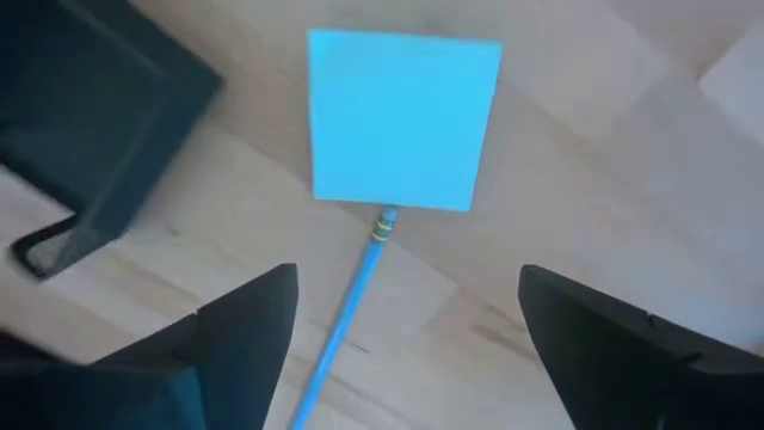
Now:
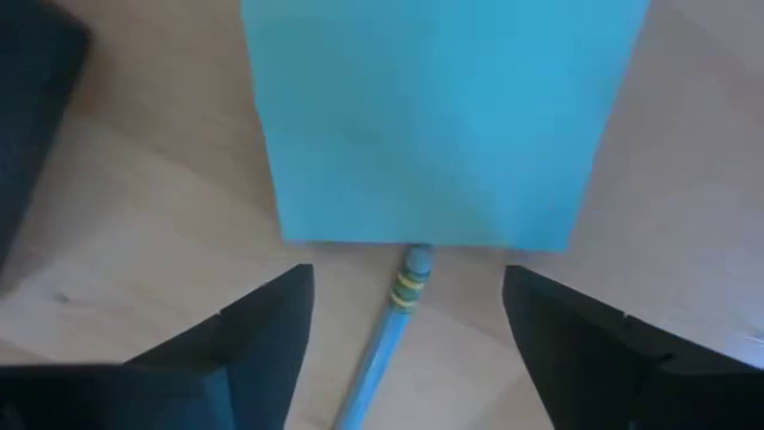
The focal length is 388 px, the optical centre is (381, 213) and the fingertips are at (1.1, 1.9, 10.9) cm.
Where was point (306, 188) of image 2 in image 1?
[332, 164]
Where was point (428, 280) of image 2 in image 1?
[395, 225]
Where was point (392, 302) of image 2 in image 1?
[372, 238]
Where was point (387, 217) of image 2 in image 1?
[373, 182]
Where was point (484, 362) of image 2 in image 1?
[426, 283]
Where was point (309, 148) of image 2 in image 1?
[337, 143]
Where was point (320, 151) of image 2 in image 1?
[342, 144]
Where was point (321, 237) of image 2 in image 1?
[336, 197]
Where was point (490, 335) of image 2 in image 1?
[429, 264]
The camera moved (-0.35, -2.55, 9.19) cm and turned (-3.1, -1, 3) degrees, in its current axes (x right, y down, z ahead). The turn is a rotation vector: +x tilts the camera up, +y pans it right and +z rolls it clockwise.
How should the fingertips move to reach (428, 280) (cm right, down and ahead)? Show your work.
Same point in image 1: (395, 225)
Lens distortion: small
Without the rotation = (395, 225) rotated by (3.1, 1, -3) degrees = (402, 203)
Disparity in y = 203 - 280 = -77 px
Pixels from centre = 203 - 213 = -10 px
Depth = (focal length * move down - pixels from centre * move ahead) / disparity = (388 * (-2.55) - (-10) * 9.19) / (-77) = (-989.4 - (-91.9)) / (-77) = -897.5 / (-77) = 11.7 cm
Right of the camera = (x - centre x) * depth / focal length = (428 - 381) * 11.7 / 388 = 1.4 cm
Down from the camera = (y - centre y) * depth / focal length = (280 - 213) * 11.7 / 388 = 2.0 cm
From the fingertips = (right, down, depth) - fingertips = (1.4, 2.0, 11.7) - (1.1, 1.9, 10.9) = (0.3, 0.1, 0.8) cm
Would the fingertips close on that exact spot? maybe
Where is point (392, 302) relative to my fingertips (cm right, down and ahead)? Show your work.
Same point in image 1: (372, 238)
Lens distortion: small
Without the rotation = (372, 238) rotated by (3.1, 1, -3) degrees = (380, 217)
Disparity in y = 217 - 302 = -85 px
Pixels from centre = 217 - 213 = 4 px
Depth = (focal length * move down - pixels from centre * move ahead) / disparity = (388 * (-2.55) - 4 * 9.19) / (-85) = (-989.4 - 36.76) / (-85) = -1026.16 / (-85) = 12.1 cm
Right of the camera = (x - centre x) * depth / focal length = (392 - 381) * 12.1 / 388 = 0.3 cm
Down from the camera = (y - centre y) * depth / focal length = (302 - 213) * 12.1 / 388 = 2.8 cm
From the fingertips = (right, down, depth) - fingertips = (0.3, 2.8, 12.1) - (1.1, 1.9, 10.9) = (-0.8, 0.9, 1.2) cm
Would the fingertips close on that exact spot? maybe
